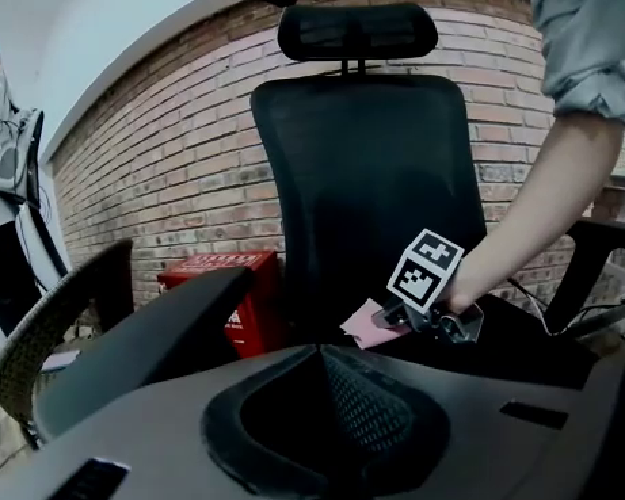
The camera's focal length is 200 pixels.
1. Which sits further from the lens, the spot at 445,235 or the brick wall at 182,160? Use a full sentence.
From the camera's viewpoint, the farther of the brick wall at 182,160 and the spot at 445,235 is the brick wall at 182,160.
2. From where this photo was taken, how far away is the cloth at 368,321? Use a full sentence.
The camera is separated from the cloth at 368,321 by 371 millimetres.
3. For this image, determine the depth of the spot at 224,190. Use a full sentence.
The spot at 224,190 appears at a camera distance of 641 millimetres.
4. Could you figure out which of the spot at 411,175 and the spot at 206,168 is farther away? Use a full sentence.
As for the spot at 411,175 and the spot at 206,168, the farther away is the spot at 206,168.
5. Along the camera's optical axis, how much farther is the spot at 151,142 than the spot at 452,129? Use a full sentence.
Measured from the camera, the spot at 151,142 sits behind the spot at 452,129 by 281 millimetres.
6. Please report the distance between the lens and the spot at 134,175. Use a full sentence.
The depth at the spot at 134,175 is 708 millimetres.
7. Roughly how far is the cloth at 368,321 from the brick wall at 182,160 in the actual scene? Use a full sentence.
Measured point to point, the cloth at 368,321 and the brick wall at 182,160 are 798 millimetres apart.
